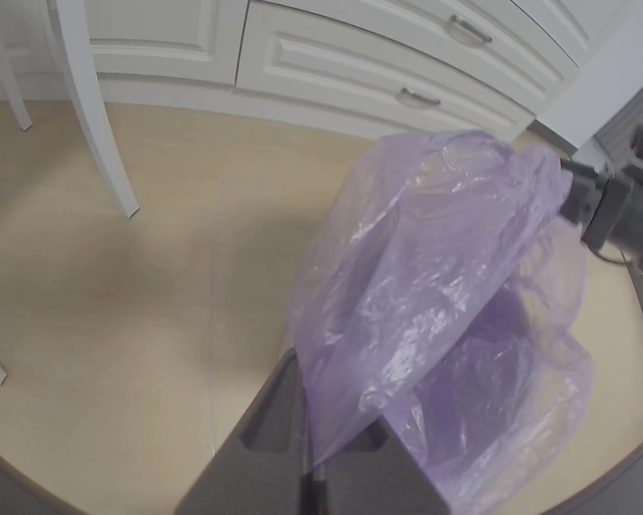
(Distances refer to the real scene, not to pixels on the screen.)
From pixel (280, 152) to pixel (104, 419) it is 548 mm.
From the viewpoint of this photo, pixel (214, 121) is 495 mm away.
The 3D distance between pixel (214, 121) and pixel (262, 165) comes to 160 mm.
